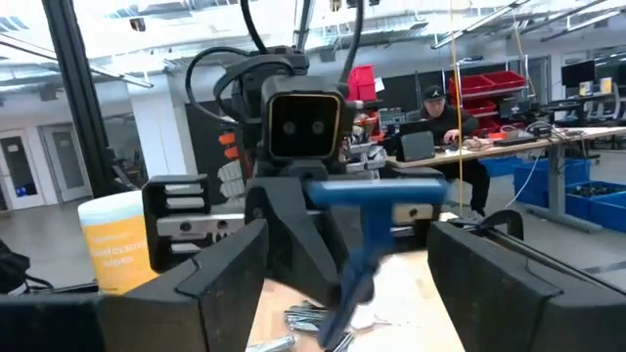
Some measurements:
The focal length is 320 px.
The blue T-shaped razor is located 20 millimetres from the end effector's fingertips.
